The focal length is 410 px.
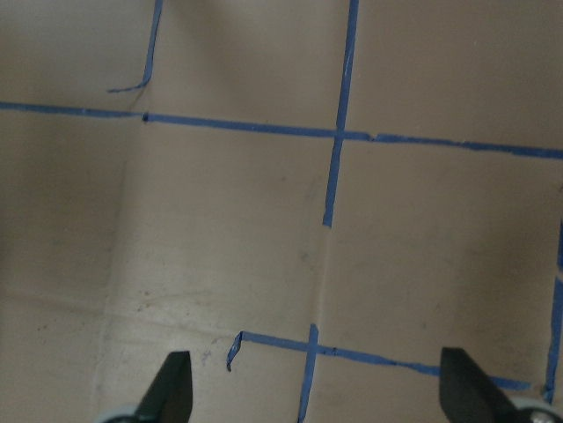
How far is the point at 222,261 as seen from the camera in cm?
47.1

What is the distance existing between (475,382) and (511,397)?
0.36 m

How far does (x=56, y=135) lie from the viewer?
519mm

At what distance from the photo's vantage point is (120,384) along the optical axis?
1.585 ft

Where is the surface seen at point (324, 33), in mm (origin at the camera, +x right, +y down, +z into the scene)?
(47, -203, 467)

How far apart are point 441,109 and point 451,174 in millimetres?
71

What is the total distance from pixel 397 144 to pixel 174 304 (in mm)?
311

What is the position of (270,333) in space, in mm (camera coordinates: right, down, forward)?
(-14, 136, 456)

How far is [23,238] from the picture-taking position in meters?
0.52

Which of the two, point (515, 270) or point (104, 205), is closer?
point (515, 270)

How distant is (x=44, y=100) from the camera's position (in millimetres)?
526

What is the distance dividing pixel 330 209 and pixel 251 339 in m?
0.17

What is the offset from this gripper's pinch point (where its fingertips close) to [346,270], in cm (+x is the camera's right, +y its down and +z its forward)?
(5.7, 0.6, 28.6)

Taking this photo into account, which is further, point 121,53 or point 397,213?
point 121,53

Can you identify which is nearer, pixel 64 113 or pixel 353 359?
pixel 353 359

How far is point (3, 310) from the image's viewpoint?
0.52 meters

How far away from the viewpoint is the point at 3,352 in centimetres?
51.3

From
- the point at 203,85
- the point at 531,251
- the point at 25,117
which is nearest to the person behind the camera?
the point at 531,251

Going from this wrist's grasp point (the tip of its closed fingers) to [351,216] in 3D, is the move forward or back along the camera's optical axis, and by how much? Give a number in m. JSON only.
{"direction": "forward", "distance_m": 0.288}

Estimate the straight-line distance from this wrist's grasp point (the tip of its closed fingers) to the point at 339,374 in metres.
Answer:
0.31

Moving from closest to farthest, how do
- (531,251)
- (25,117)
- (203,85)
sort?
(531,251) → (203,85) → (25,117)

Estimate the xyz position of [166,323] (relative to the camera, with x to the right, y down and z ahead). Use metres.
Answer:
(-0.136, 0.131, 0.478)

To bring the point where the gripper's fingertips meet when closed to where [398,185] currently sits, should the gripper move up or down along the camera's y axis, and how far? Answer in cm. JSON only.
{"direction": "up", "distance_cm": 8.6}

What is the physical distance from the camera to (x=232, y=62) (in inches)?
19.07

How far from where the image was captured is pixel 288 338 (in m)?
0.45

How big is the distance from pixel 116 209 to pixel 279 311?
0.23 meters

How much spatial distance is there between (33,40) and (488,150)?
57.7 cm
